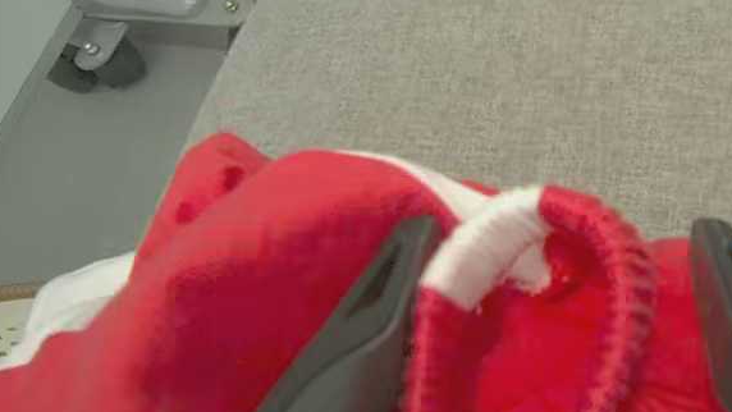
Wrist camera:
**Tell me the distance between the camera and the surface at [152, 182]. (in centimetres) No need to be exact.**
79

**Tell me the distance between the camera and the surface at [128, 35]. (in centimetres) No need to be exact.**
84

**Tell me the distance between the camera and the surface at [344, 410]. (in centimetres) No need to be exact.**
7

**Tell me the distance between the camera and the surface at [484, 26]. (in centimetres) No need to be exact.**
23

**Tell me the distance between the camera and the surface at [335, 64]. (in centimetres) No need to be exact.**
26

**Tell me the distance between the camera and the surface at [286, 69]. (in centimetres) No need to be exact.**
27

